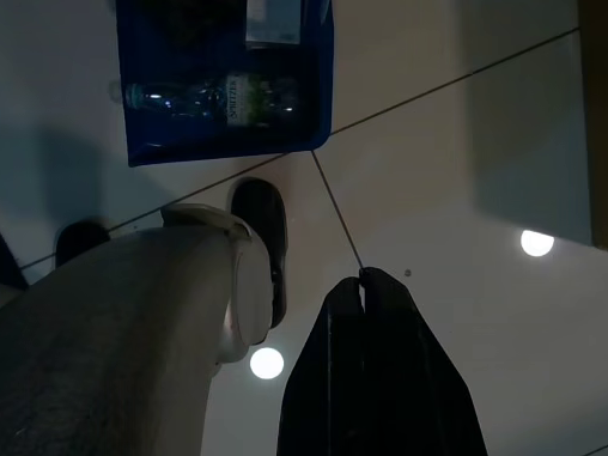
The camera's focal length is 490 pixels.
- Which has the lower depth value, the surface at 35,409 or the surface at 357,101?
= surface at 35,409
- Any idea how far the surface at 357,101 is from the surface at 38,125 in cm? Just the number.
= 41.0
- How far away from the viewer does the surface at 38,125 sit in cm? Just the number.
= 61.5
